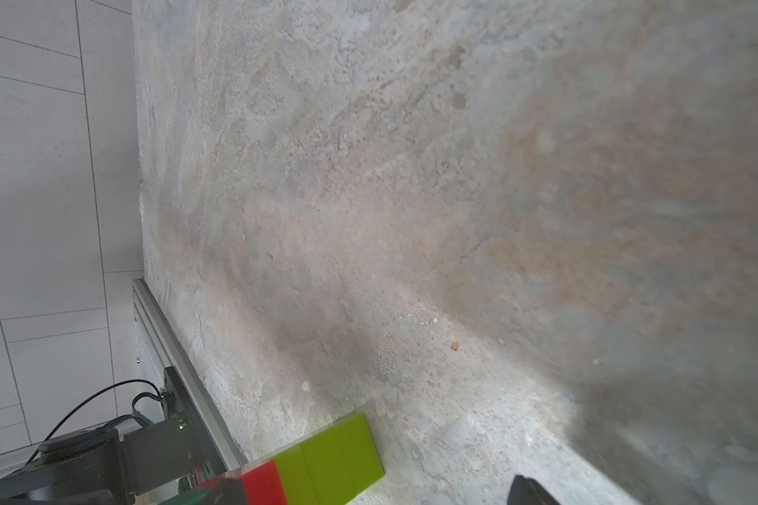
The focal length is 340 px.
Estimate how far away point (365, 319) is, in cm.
17.0
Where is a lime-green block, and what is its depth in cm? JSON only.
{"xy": [290, 460], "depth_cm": 14.7}
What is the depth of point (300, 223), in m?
0.202
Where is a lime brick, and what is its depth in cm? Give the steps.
Location: (333, 485)
Endpoints: (311, 478), (346, 466)
Apparent span = √((346 - 311)² + (478 - 466)²) = 37 px
True span ≈ 1.7 cm
Depth = focal length · true span / apparent span = 340 · 1.7 / 37 = 15.6 cm
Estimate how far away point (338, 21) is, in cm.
15.6
